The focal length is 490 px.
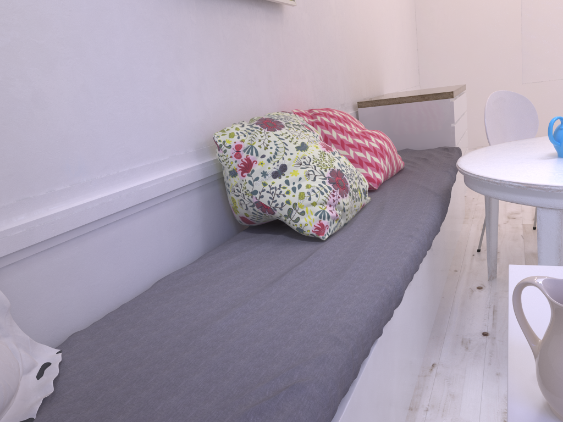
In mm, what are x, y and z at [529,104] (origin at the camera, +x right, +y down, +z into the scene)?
(1365, -589, 2686)

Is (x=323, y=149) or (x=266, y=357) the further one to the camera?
(x=323, y=149)

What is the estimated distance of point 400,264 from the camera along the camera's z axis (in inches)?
54.7

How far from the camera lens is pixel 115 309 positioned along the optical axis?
4.63 feet

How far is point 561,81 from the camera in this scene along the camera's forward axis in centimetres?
550

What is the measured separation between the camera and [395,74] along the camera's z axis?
4.85 m

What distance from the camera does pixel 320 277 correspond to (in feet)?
4.46

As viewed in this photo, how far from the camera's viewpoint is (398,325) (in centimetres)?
138

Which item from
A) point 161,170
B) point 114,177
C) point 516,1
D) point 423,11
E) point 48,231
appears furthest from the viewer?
point 423,11

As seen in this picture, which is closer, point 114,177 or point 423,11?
point 114,177

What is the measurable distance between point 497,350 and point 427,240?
1.66 ft

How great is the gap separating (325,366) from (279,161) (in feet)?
3.07

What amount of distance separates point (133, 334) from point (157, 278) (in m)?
0.43

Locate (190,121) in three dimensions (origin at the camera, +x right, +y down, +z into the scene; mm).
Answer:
(-327, -321, 1753)

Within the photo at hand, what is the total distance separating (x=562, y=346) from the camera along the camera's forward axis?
0.50m

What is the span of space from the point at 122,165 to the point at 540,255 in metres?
1.32

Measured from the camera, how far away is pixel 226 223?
196 cm

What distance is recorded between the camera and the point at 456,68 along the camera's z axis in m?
5.91

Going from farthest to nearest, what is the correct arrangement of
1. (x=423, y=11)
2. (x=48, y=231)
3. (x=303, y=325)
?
(x=423, y=11) → (x=48, y=231) → (x=303, y=325)

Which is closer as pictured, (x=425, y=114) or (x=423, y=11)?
(x=425, y=114)

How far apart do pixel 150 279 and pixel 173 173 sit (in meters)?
0.36

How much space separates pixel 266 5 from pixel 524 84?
4.45 metres

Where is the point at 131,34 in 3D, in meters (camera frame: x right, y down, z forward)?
(-0.46, -0.54, 1.49)
